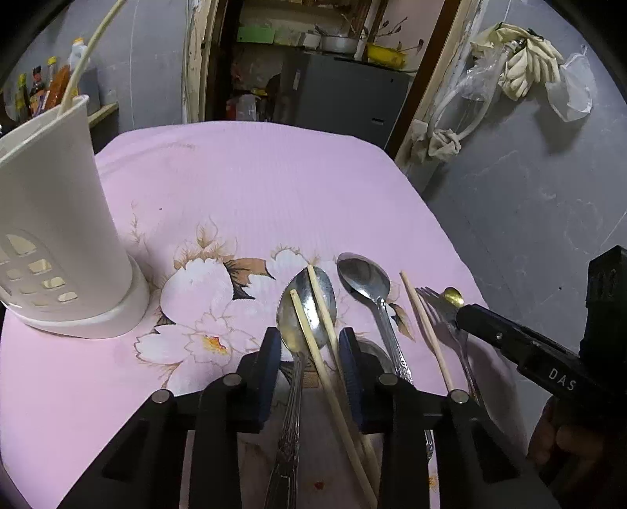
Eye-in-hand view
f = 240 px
**Which one is more distant from the lens: the pink flowered cloth near (255, 188) or the gold spoon near (453, 296)?**
pink flowered cloth

**how far away is the grey cabinet near (345, 94) from the camera in this shot
[mm] A rough figure will do. Number only.**
816

**Tell me the distance from the viewpoint to the fork near (439, 309). [mm] A rough figure will do. Number only.**
185

**What's the depth to the steel spoon near (306, 302)? [mm] A rough figure will do. Number only.**
154

**Compute the depth of the lone chopstick near (429, 331) in camera coordinates. [mm] A rough figure will do. Number only.**
164

**Give me the range from the camera to point (421, 183). [mm] A rough figure will do. Number only.**
821

